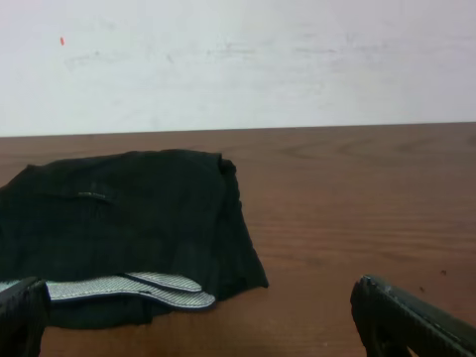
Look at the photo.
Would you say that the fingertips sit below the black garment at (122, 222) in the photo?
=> yes
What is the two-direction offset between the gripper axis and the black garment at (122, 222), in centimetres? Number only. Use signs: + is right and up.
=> [-7.3, -9.4]
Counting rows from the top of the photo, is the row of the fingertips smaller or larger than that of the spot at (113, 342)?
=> smaller
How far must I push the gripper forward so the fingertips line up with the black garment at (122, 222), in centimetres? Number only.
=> 17.7
